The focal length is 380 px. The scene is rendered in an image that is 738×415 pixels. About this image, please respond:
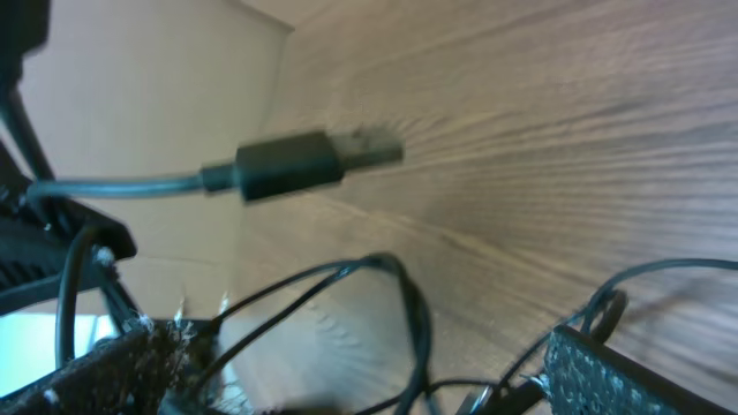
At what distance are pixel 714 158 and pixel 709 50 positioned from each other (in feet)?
0.229

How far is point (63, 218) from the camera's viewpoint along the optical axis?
4.63 inches

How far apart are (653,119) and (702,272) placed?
0.102 meters

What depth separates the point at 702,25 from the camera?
0.769 feet

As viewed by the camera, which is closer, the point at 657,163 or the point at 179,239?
the point at 657,163

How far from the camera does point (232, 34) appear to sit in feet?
2.955

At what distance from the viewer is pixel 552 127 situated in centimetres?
30.6

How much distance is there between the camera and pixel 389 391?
0.408m

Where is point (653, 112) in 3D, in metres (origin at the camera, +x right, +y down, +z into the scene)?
(0.192, -0.063, 0.247)

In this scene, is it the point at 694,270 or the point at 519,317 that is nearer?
the point at 694,270

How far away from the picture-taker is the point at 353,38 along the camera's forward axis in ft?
2.104

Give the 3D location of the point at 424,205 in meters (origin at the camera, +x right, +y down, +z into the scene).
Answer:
(0.065, 0.000, 0.414)

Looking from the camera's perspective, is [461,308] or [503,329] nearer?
[503,329]

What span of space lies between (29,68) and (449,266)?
88.0 cm

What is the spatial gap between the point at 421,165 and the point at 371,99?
0.560 ft

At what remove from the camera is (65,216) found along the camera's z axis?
4.63 inches

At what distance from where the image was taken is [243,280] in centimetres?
88.2
